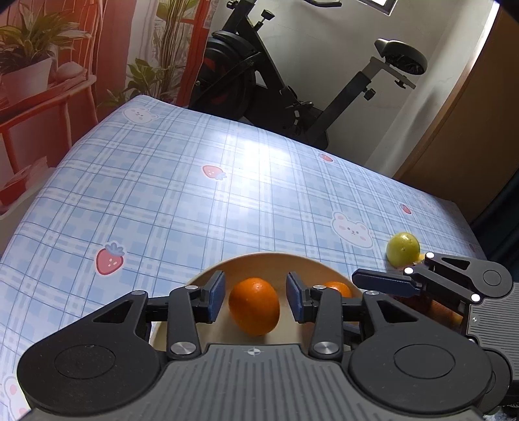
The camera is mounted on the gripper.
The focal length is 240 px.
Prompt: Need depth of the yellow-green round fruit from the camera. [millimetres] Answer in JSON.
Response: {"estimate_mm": 257}

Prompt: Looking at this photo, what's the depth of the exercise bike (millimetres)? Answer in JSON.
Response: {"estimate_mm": 877}

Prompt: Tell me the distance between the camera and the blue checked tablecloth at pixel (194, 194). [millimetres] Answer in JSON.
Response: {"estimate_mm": 250}

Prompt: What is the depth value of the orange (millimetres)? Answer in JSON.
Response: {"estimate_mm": 137}

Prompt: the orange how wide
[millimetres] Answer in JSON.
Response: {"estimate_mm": 32}

